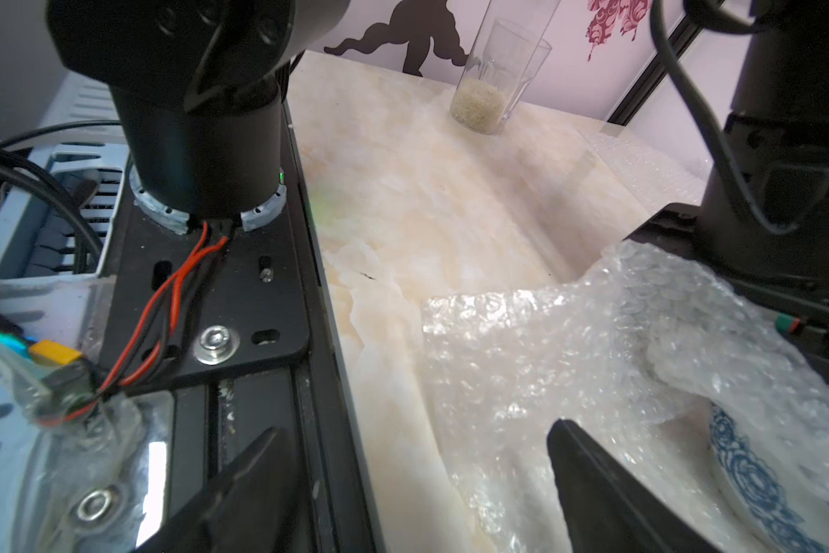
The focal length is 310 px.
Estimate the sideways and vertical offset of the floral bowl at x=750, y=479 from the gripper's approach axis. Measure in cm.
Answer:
right: 15.4 / down: 6.1
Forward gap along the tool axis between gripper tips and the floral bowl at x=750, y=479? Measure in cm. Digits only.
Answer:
2.8
